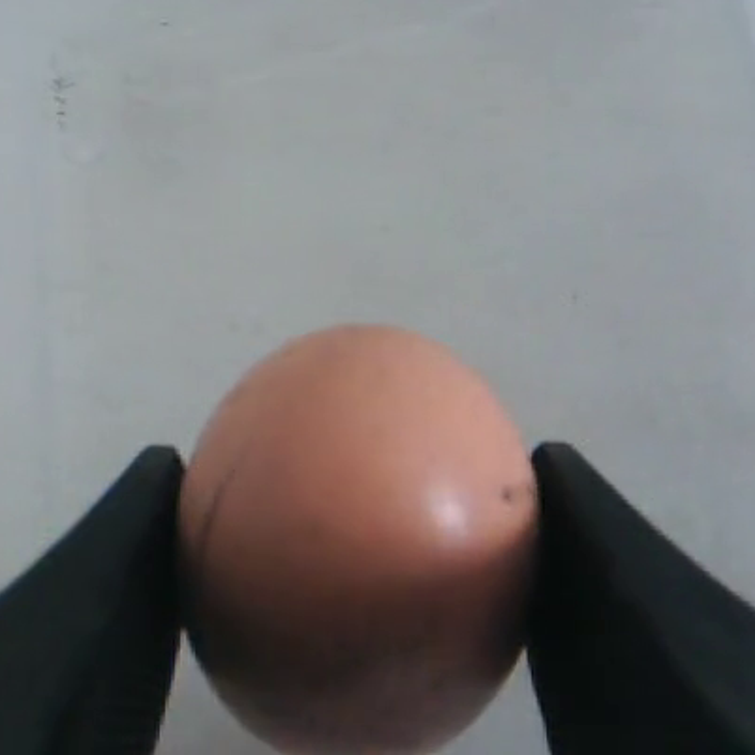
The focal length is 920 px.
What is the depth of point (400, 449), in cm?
9.7
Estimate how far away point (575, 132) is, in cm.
27.8
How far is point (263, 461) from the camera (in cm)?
9.8
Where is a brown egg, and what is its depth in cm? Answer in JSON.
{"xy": [357, 493], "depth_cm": 9.4}
